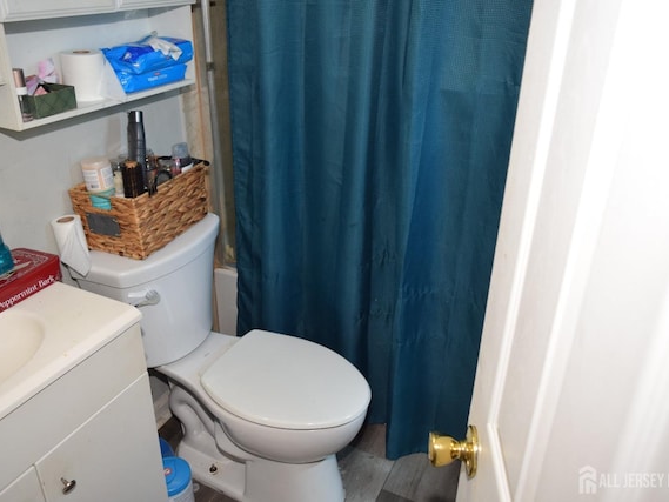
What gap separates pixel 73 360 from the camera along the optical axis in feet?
3.32

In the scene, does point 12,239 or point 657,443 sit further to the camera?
point 12,239

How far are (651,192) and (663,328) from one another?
0.09 m

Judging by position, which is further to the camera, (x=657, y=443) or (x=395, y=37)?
(x=395, y=37)

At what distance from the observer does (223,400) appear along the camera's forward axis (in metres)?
1.41

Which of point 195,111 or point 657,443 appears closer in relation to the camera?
point 657,443

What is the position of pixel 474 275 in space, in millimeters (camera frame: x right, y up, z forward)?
(391, -69, 1553)

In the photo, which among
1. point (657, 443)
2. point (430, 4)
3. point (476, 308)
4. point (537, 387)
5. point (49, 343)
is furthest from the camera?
point (476, 308)

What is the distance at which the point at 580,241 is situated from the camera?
454 millimetres

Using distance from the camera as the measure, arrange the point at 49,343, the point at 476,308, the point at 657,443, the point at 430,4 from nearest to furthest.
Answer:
the point at 657,443, the point at 49,343, the point at 430,4, the point at 476,308

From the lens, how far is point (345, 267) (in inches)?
64.5

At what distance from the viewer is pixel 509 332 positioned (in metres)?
0.65

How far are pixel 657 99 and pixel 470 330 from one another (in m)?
1.33

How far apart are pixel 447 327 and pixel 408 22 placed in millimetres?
856

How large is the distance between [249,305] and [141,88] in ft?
2.58

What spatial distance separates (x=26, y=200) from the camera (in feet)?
4.35

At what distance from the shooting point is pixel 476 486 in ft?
2.45

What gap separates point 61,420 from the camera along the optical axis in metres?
1.02

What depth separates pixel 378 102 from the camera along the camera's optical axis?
4.78ft

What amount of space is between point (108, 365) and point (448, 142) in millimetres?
966

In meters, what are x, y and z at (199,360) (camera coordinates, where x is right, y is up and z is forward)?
(-0.40, -0.32, 1.62)

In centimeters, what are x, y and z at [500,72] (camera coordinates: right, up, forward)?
(39, 43, 132)

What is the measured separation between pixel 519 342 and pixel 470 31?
0.93m
